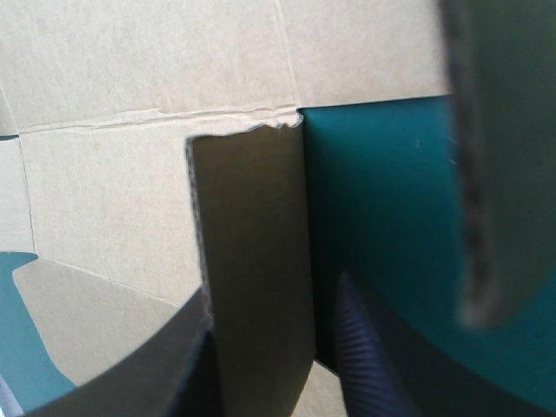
Looking through the camera, pixel (476, 206) is about 12.6 cm away.
Looking at pixel (220, 54) and pixel (119, 278), what sits nearer the lens is pixel (220, 54).
The distance of pixel (476, 206) from pixel (119, 278) is about 23.8 cm.
Of pixel (131, 360) and pixel (407, 122), the camera is farther from pixel (407, 122).
Of pixel (83, 69) and pixel (331, 129), the one nearer the lens is pixel (331, 129).
